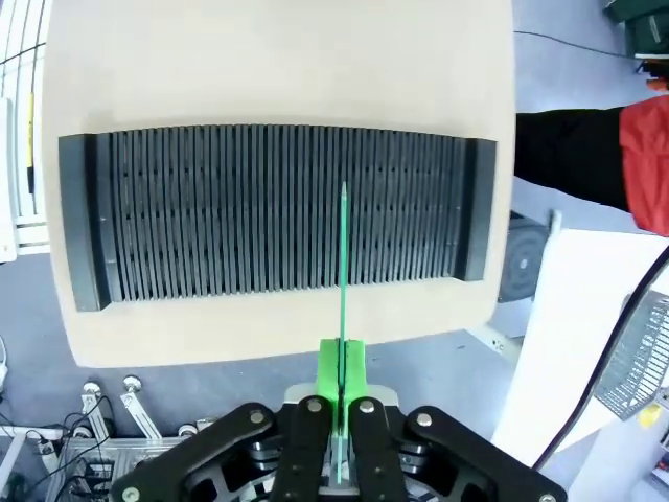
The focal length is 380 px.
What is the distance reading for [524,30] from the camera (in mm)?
1362

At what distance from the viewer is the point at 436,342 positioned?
5.635ft

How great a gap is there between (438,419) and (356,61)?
0.392 m

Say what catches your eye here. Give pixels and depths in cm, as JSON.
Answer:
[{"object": "long black slotted rack", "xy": [276, 214], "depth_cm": 38.3}]

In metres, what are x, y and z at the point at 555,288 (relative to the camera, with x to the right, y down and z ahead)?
(0.398, 0.048, 0.590)

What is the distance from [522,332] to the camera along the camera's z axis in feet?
5.950

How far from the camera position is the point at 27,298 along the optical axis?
42.90 inches

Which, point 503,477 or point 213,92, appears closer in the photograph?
point 503,477

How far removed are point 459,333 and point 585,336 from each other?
3.594 feet

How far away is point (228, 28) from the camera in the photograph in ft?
1.084

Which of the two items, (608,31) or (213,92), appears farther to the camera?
(608,31)

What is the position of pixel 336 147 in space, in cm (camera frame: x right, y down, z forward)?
(0.2, -12.0, 38.3)

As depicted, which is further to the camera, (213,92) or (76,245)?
(213,92)

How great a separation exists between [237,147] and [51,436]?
1.710 metres

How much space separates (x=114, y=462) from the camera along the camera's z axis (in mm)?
1160

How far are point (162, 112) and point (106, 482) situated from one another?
147.0cm

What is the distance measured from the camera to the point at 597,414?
2.706ft

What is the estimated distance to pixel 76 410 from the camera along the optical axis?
1.251 meters
